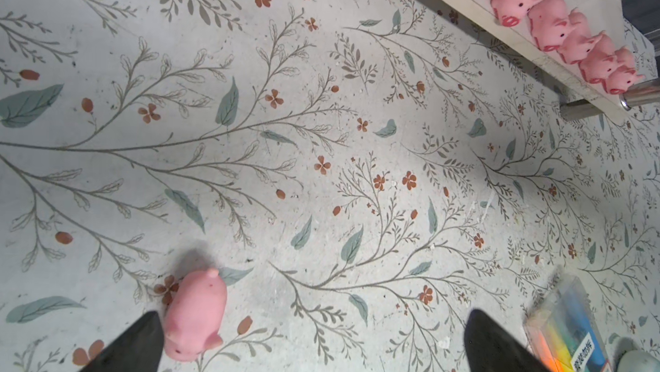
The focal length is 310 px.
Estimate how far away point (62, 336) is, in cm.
16.3
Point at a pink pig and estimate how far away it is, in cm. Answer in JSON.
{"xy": [192, 322], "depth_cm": 16.8}
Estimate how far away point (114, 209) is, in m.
0.182
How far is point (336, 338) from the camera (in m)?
0.232
